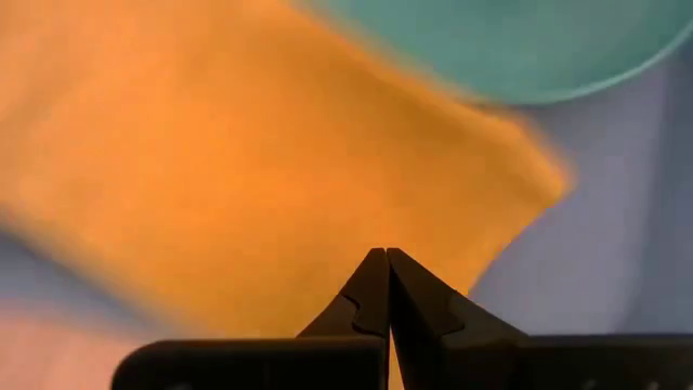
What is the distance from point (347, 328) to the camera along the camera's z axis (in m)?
0.06

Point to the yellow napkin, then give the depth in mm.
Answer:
(250, 163), 131 mm

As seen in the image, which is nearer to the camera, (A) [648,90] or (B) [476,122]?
(B) [476,122]

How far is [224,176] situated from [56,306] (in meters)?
0.08

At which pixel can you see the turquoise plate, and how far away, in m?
[520,44], 0.152 m

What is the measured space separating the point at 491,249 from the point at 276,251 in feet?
0.27

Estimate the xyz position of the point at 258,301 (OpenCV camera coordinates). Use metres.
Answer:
(-0.033, 0.037, 0.127)

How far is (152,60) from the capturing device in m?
0.13

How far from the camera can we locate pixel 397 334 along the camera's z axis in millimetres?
87

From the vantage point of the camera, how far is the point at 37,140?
0.12m

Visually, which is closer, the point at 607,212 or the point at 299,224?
the point at 299,224

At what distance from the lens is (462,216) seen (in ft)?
0.45

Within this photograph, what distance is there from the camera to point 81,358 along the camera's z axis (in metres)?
0.13

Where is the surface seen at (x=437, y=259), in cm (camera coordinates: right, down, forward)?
(3.4, 2.3, 13.3)

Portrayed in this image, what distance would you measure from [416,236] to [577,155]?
0.291 feet

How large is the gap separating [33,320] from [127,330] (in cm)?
3.3

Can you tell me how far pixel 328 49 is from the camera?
0.14 m

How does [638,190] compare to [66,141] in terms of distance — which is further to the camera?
[638,190]

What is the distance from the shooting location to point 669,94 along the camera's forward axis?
16.4 cm
